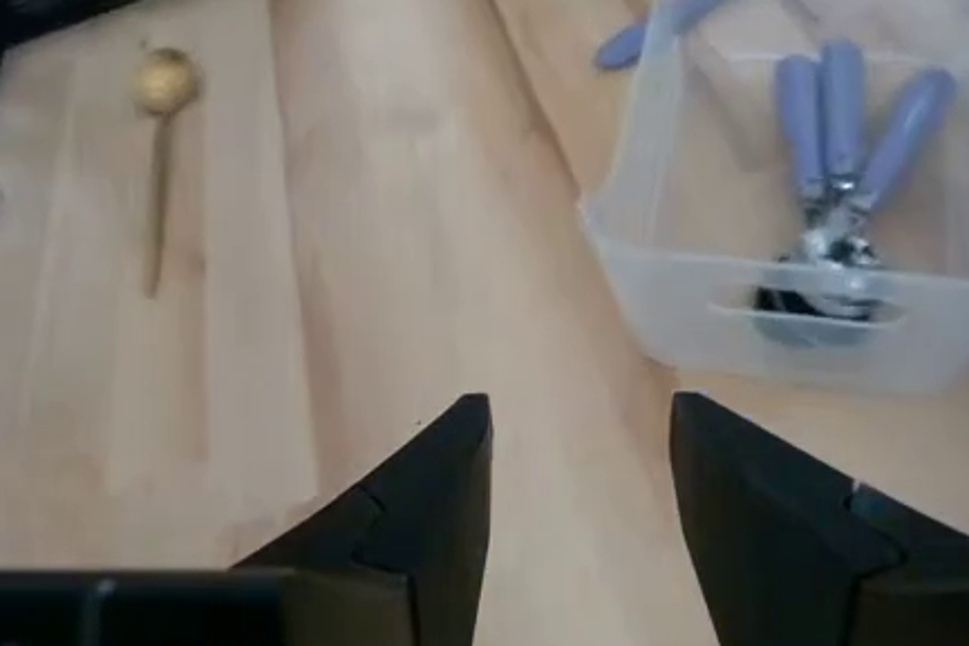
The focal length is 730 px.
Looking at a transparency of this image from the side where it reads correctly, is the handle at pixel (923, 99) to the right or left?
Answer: right
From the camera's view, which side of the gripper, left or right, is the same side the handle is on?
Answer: right
